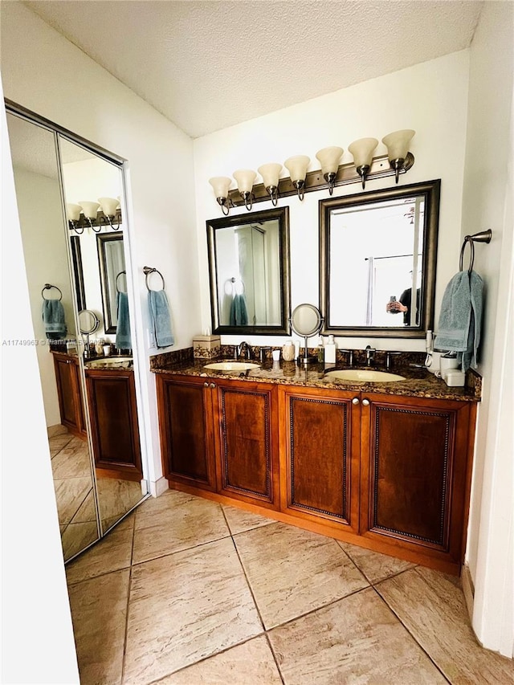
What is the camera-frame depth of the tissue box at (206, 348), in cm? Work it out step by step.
Opposite edges: (192, 346), (220, 346)
Real size across the view ≈ 23.2 cm
Size in the image = 220 - 192 = 28 px
Focal length ≈ 290 px
Distance from the camera = focal length · real size / size in the image = 290 · 23.2 / 28 = 240.3 cm
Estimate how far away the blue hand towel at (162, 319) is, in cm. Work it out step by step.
Opposite edges: (156, 290), (163, 348)
Real size across the view ≈ 40.7 cm
Size in the image = √((163 - 156)² + (348 - 290)²) = 58 px
Distance from the camera = focal length · real size / size in the image = 290 · 40.7 / 58 = 203.5 cm
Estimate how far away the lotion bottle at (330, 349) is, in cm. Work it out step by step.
Opposite edges: (330, 335), (330, 364)
Real size across the view ≈ 20.2 cm
Size in the image = 364 - 335 = 29 px
Distance from the camera = focal length · real size / size in the image = 290 · 20.2 / 29 = 202.0 cm
